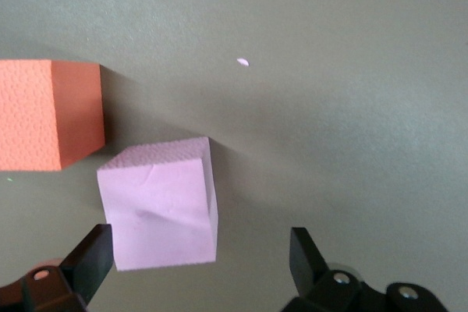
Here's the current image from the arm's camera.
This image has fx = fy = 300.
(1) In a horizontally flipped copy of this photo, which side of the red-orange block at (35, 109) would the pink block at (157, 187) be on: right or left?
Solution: Left.
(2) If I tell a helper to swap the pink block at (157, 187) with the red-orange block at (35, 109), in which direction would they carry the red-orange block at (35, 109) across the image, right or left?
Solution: Right.
